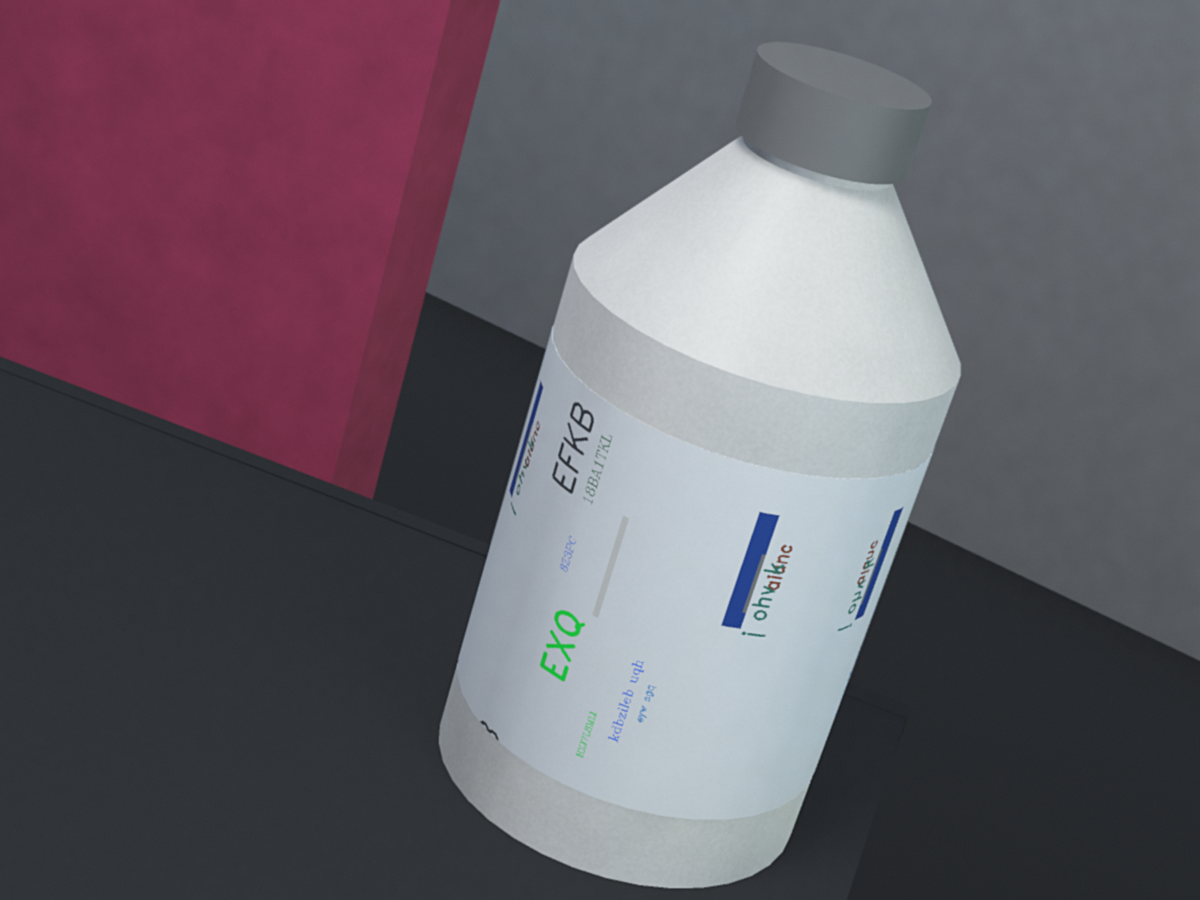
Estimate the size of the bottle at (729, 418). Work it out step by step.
Real size ≈ 14.8 cm
Edge pixels: (568, 864), (859, 59)
Size in pixels = √((859 - 568)² + (864 - 59)²) = 856 px
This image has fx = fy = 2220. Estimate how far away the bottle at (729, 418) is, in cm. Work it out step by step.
Depth = focal length · real size / size in pixels = 2220 · 14.8 / 856 = 38.4 cm
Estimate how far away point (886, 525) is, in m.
0.375
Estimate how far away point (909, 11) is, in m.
3.554
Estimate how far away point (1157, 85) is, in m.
3.398
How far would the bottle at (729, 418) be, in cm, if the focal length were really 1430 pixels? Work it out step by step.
Depth = focal length · real size / size in pixels = 1430 · 14.8 / 856 = 24.7 cm
